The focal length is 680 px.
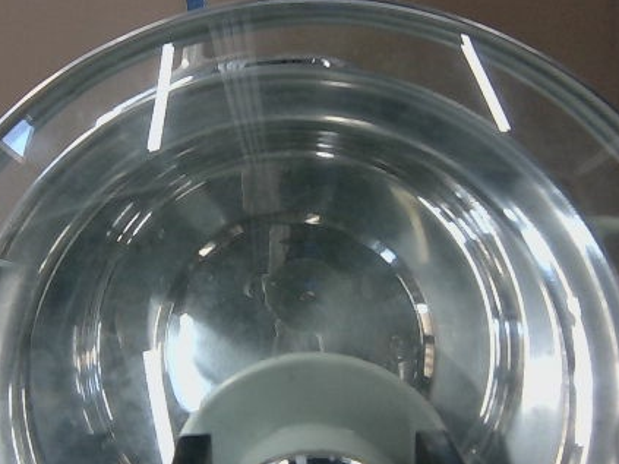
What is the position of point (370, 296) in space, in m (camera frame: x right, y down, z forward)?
(0.026, 0.027, 0.290)

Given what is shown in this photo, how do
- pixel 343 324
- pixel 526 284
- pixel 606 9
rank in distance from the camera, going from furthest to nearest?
pixel 606 9 > pixel 343 324 > pixel 526 284

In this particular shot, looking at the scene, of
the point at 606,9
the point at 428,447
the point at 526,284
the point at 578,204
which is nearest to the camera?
the point at 428,447

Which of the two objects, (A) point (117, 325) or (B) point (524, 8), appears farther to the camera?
(B) point (524, 8)

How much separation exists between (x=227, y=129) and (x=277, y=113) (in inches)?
0.75

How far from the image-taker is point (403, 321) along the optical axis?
0.948 ft

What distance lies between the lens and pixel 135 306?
0.903ft

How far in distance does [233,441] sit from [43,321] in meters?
0.119

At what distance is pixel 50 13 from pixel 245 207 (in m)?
0.171

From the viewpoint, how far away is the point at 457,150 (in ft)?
0.756

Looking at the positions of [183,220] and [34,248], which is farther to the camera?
[183,220]

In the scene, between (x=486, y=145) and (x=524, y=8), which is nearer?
(x=486, y=145)

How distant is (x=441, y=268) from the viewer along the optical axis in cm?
27.4

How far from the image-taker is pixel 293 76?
0.728 ft

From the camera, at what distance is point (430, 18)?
7.95 inches

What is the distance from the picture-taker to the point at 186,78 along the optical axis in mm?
217

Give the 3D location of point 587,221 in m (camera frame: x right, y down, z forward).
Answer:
(0.086, -0.003, 0.216)

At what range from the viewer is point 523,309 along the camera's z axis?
0.832 feet

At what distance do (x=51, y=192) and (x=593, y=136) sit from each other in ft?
0.560

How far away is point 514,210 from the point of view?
0.234 meters

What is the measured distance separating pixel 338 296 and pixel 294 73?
0.108m

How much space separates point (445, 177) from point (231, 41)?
0.090 metres

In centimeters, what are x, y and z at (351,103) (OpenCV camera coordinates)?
(1.4, -4.4, 22.9)
